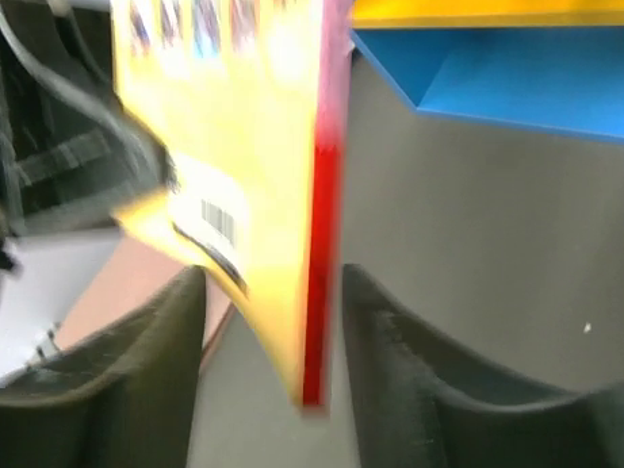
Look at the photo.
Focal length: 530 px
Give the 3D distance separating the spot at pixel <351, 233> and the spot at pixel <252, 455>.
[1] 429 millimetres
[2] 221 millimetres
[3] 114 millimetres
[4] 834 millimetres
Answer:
[2] 221 millimetres
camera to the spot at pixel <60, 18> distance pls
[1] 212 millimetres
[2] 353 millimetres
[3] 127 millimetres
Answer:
[1] 212 millimetres
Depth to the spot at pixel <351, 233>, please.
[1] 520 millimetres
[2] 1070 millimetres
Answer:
[1] 520 millimetres
